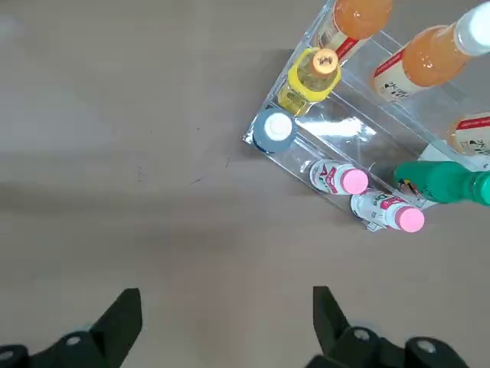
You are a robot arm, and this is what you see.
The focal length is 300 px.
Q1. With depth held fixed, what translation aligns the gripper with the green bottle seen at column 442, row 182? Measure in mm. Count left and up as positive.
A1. (-292, 28)

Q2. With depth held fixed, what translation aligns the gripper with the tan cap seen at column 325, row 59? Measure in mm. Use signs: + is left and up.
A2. (-97, 174)

